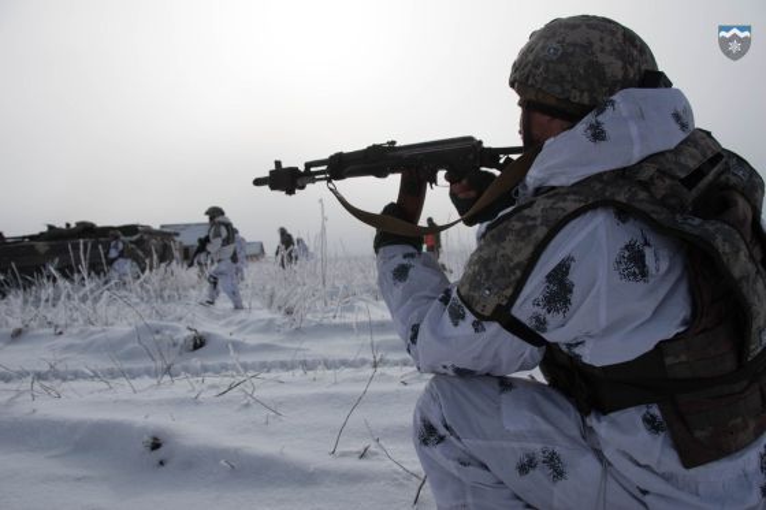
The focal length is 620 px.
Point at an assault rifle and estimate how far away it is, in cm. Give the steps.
Position in the image: (393, 162)
Edge pixels: (253, 181), (521, 148)
Size in the image = sqrt((521 - 253)**2 + (181 - 148)**2) = 270 px
Physical size ~ 70.1 cm
Depth = focal length * physical size / size in the image = 620 * 70.1 / 270 = 161.0 cm
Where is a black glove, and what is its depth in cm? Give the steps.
Position in the image: (480, 188)
Edge pixels: (450, 194), (514, 203)
Size in the image = sqrt((514 - 450)**2 + (203 - 194)**2) = 65 px
Physical size ~ 15.1 cm
Depth = focal length * physical size / size in the image = 620 * 15.1 / 65 = 144.0 cm
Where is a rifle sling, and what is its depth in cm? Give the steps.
Position in the image: (480, 204)
Edge pixels: (360, 220), (524, 177)
Size in the image = sqrt((524 - 360)**2 + (220 - 177)**2) = 170 px
Physical size ~ 32.7 cm
Depth = focal length * physical size / size in the image = 620 * 32.7 / 170 = 119.3 cm
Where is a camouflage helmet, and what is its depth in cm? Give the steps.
Position in the image: (579, 63)
Edge pixels: (509, 79), (650, 49)
Size in the image = sqrt((650 - 509)**2 + (79 - 49)**2) = 144 px
Physical size ~ 26.4 cm
Depth = focal length * physical size / size in the image = 620 * 26.4 / 144 = 113.7 cm
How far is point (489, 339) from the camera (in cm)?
107.0
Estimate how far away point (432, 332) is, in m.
1.121
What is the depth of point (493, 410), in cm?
115.5
